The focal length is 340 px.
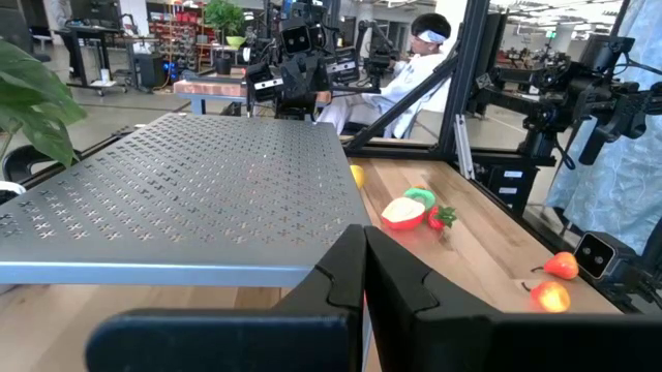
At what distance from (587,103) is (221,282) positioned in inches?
33.99

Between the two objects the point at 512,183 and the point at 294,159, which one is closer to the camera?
the point at 294,159

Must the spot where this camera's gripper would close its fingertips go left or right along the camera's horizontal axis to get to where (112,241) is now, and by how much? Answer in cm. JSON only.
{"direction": "left", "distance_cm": 12.9}

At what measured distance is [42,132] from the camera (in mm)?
267

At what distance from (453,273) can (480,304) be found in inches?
15.20

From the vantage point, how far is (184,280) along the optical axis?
17.0 centimetres

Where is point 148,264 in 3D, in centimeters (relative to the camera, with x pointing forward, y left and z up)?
(16.7, 9.2, -3.7)

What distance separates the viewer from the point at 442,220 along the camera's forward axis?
1.658 ft

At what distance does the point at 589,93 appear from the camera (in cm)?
72.2

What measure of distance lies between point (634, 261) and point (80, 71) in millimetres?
5293

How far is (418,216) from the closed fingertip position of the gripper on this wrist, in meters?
0.400

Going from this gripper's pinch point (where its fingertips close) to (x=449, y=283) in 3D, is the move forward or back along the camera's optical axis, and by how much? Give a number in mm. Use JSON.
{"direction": "back", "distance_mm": 41}

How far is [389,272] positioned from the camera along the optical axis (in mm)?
75

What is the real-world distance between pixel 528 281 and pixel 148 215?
1.397ft

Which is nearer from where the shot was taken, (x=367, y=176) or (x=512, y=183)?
(x=367, y=176)

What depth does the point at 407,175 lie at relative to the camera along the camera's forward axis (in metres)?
0.738

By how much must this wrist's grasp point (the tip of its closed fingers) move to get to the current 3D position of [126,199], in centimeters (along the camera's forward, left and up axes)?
(11.1, 14.7, 1.2)

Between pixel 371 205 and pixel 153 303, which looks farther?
pixel 371 205

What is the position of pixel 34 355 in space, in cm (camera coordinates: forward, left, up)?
(26.8, 24.0, -13.4)

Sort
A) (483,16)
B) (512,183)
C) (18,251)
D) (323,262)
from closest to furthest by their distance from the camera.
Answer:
(323,262), (18,251), (483,16), (512,183)

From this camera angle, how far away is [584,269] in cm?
41.9

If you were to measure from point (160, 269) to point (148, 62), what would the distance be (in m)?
4.836

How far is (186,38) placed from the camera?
414.6 centimetres

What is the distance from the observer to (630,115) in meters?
0.692

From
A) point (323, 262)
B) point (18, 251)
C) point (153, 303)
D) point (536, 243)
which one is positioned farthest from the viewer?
point (536, 243)

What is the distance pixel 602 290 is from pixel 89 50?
5351 millimetres

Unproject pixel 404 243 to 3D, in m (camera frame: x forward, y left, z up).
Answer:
(0.467, -0.100, -0.074)
